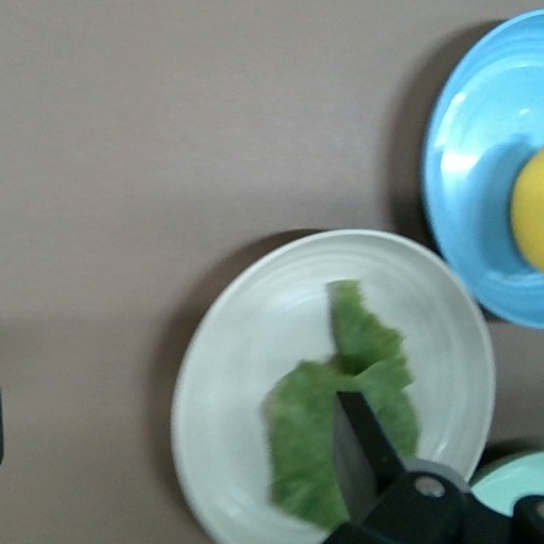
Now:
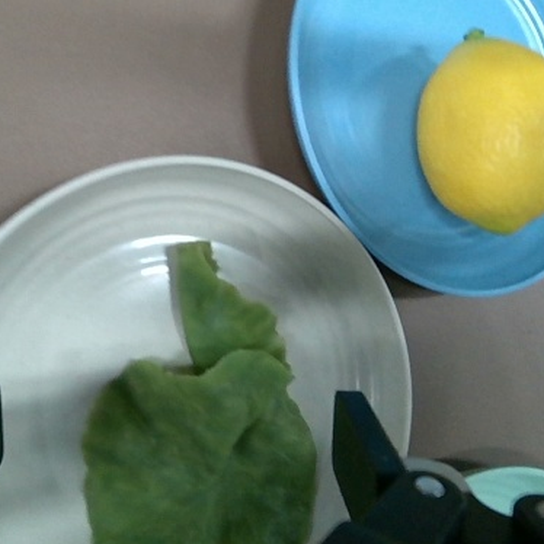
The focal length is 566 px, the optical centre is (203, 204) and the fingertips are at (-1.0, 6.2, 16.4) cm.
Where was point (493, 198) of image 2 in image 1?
out of view
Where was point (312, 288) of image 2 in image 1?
[428, 317]
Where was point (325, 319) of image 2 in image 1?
[436, 339]
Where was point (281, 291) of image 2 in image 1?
[406, 317]
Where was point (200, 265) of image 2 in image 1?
[353, 299]
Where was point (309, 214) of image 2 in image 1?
[429, 266]
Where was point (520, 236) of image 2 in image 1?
out of view
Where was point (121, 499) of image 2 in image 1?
[294, 451]
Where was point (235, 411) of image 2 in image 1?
[372, 399]
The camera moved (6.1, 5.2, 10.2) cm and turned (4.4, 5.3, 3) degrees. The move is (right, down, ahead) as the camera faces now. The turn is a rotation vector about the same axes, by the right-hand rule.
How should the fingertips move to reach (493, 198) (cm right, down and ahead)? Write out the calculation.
Same point in image 1: out of view, so can't triangulate
Estimated depth ≈ 23.1 cm
Right of the camera = (x − centre x) × depth ÷ focal length = (493 − 203) × 23.1 ÷ 566 = 11.8 cm
Down from the camera = (y − centre y) × depth ÷ focal length = (198 − 204) × 23.1 ÷ 566 = -0.2 cm
From the fingertips = (right, down, depth) − fingertips = (11.8, -0.2, 23.1) − (-1.0, 6.2, 16.4) = (12.8, -6.4, 6.7) cm
Would closing now pinch that exact spot? no
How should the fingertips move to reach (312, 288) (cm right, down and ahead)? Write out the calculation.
Same point in image 1: (428, 317)
Lens distortion: small
Without the rotation = (428, 317) rotated by (-4.4, -5.3, -3) degrees = (379, 348)
Disparity in x = 379 − 312 = 67 px
Pixels from centre = 379 − 203 = 176 px
Depth = (focal length × move right − pixels from centre × move ahead) ÷ disparity = (566 × 6.1 − 176 × 10.2) ÷ 67 = (3452.6 − 1795.2) ÷ 67 = 1657.4 ÷ 67 = 24.7 cm
Right of the camera = (x − centre x) × depth ÷ focal length = (312 − 203) × 24.7 ÷ 566 = 4.8 cm
Down from the camera = (y − centre y) × depth ÷ focal length = (288 − 204) × 24.7 ÷ 566 = 3.7 cm
From the fingertips = (right, down, depth) − fingertips = (4.8, 3.7, 24.7) − (-1.0, 6.2, 16.4) = (5.8, -2.5, 8.3) cm
Would closing now pinch that exact spot? no
